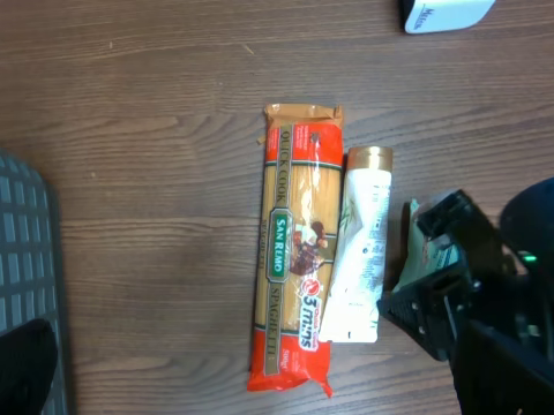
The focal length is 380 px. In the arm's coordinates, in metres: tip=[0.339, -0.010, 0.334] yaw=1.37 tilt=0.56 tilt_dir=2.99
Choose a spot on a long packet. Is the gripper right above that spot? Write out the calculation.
Long packet: pixel (299, 223)
Spot straight below the gripper: (256, 268)
Gap right in the image ≈ 0.046 m
Gap up in the image ≈ 0.050 m
Image right, in the arm's axes = (cos(yaw), sin(yaw)) = (cos(1.37), sin(1.37)) = (0.199, 0.980)
Image up, in the arm's axes = (-sin(yaw), cos(yaw)) = (-0.980, 0.199)
Move = gap right * image right + gap up * image up = 0.046 * (0.199, 0.980) + 0.050 * (-0.980, 0.199) = (-0.040, 0.055) m
New position = tip + move = (0.339, -0.010) + (-0.040, 0.055) = (0.299, 0.045) m
Length of the move = sqrt((-0.040)^2 + 0.055^2) = 0.068 m
Lined up (within 0.02 m)? 0.068 >= 0.02, so no
